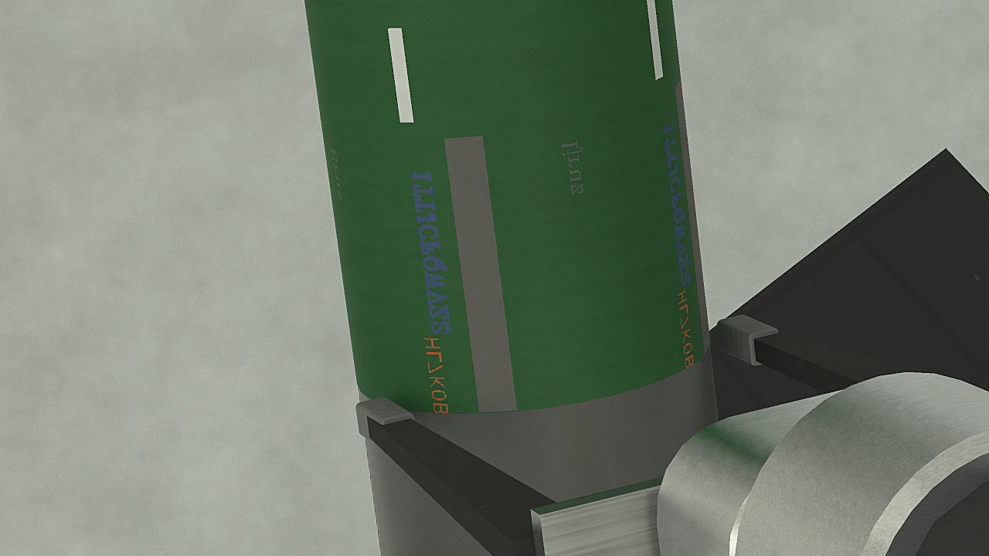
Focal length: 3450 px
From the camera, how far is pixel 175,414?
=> 1774 mm
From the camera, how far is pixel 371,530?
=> 1749 mm
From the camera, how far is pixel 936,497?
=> 632 mm
